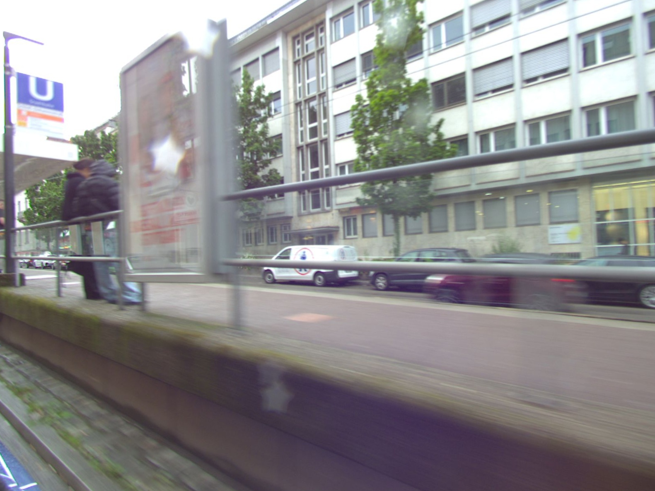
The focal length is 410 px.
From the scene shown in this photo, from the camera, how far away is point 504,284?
10.5m

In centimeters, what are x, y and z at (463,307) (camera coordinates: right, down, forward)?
(333, 147, 1015)

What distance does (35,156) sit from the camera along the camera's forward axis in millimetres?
9419

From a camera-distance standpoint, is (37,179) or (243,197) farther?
(37,179)

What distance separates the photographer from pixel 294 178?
2115 mm

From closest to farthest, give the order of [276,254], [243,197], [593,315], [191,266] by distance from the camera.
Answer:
[276,254]
[243,197]
[191,266]
[593,315]

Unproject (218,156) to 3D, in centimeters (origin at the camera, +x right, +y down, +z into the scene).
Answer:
(-73, -58, 276)

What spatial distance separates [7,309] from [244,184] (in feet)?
16.5

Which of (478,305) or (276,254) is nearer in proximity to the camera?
(276,254)

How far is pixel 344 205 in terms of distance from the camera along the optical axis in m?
2.00

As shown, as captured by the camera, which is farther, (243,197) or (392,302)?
(392,302)

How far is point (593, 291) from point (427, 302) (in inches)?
146

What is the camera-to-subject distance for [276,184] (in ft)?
7.96

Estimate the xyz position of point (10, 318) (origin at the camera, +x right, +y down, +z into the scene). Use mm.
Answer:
(-4565, 1014, 5880)

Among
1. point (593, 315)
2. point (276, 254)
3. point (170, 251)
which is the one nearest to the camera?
point (276, 254)

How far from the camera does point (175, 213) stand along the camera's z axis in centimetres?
304

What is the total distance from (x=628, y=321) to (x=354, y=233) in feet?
27.6

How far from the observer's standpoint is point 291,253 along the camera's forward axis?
7.42 ft

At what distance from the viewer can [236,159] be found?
282 cm

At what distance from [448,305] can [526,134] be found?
9.53m

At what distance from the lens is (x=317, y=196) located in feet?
7.15

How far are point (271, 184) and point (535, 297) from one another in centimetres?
947

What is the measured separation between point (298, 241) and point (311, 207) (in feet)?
0.78
